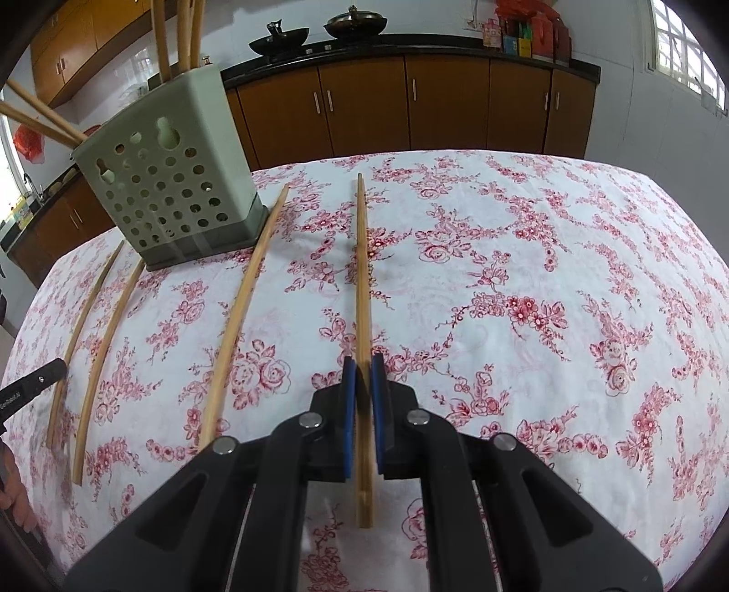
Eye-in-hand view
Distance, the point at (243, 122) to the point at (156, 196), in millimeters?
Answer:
1216 millimeters
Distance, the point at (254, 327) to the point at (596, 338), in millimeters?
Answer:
202 millimeters
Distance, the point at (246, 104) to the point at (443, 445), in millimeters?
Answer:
1398 millimeters
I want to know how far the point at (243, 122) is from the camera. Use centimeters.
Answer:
103.3 centimeters
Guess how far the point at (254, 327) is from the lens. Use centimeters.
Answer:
15.5 centimeters
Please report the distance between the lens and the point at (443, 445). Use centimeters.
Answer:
6.7 centimeters
